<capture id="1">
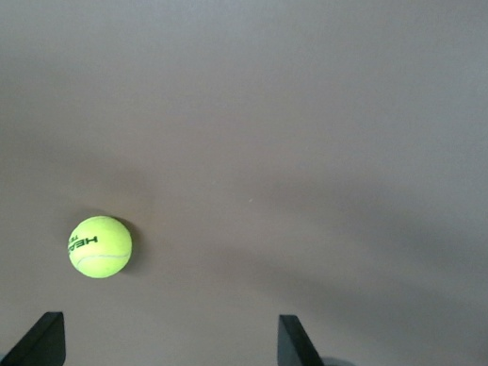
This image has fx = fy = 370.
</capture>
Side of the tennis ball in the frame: left.
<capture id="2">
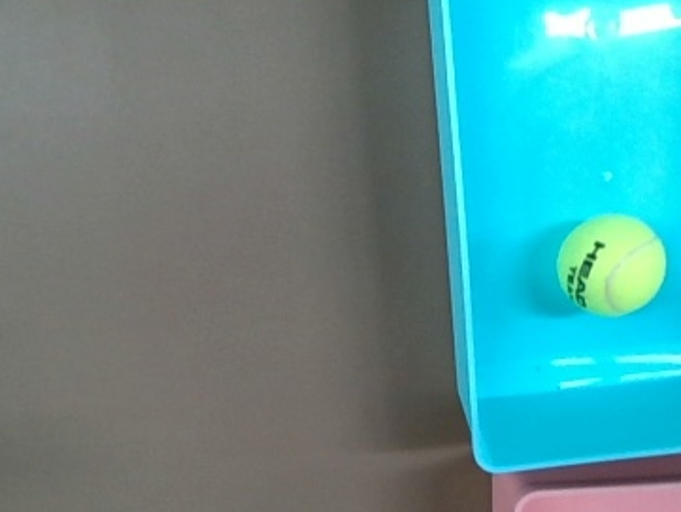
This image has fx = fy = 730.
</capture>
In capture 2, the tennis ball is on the right.
